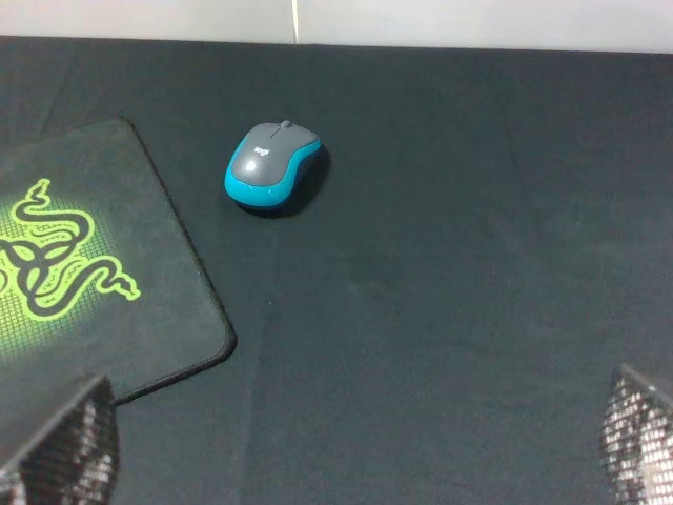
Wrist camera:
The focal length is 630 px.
Question: Width of the mouse please. Give it in centimeters. A rough figure will do. Say it as you would aloud.
Answer: six centimetres

